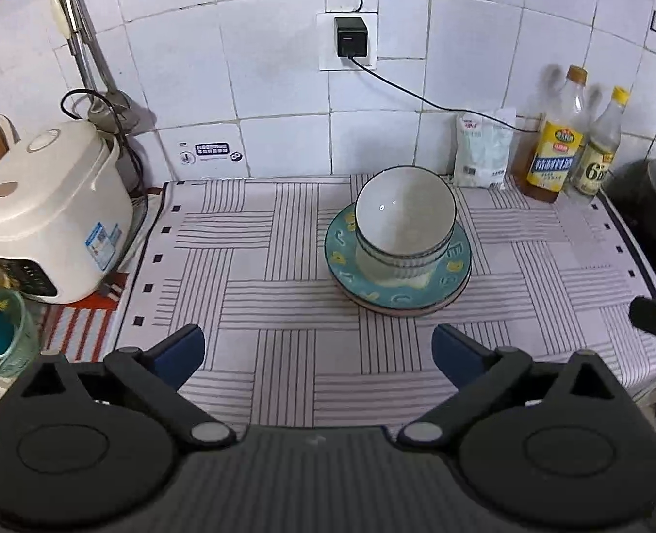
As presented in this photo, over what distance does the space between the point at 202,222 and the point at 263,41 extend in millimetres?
312

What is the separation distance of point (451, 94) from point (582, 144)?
308 millimetres

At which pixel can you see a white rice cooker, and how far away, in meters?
(49, 215), 0.361 meters

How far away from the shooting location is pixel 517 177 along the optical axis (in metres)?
0.647

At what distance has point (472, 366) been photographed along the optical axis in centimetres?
10.6

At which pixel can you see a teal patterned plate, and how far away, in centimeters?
(451, 279), 46.3 centimeters

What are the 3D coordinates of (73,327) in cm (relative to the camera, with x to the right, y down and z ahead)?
(-39.5, 10.3, 46.1)

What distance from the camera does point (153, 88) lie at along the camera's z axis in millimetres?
491

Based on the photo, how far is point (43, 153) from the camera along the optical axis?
392 millimetres

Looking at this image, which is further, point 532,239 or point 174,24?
point 532,239

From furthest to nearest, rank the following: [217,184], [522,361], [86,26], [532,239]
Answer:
[217,184] → [532,239] → [86,26] → [522,361]

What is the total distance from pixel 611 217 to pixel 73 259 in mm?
965

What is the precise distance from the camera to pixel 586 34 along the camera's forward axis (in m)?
0.401

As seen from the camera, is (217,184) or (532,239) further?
(217,184)

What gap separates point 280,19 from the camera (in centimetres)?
42.6

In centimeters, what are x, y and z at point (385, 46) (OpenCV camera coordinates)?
(8.8, -32.5, 46.5)

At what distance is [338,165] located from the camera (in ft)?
2.112

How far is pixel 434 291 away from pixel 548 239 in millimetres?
271

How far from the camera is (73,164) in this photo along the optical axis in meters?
0.387
